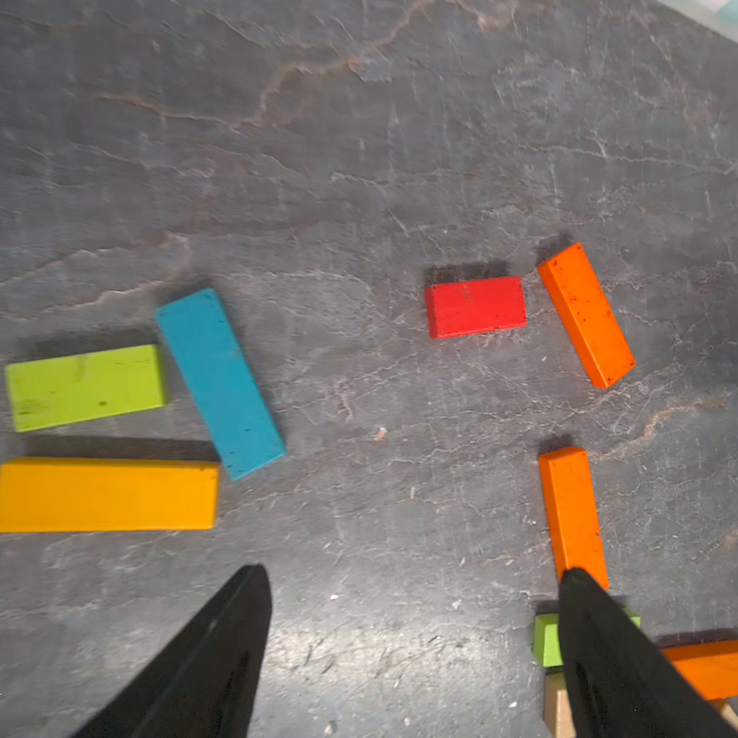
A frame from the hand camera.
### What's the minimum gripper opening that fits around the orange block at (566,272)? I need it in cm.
I'd estimate 3.3cm.

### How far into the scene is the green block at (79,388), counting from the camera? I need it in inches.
Somewhere near 7.6in.

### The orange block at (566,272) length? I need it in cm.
8.9cm.

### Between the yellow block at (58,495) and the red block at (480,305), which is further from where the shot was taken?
The red block is further away.

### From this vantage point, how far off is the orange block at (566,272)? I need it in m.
I'd say 0.270m.

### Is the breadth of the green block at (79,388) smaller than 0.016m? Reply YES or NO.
NO

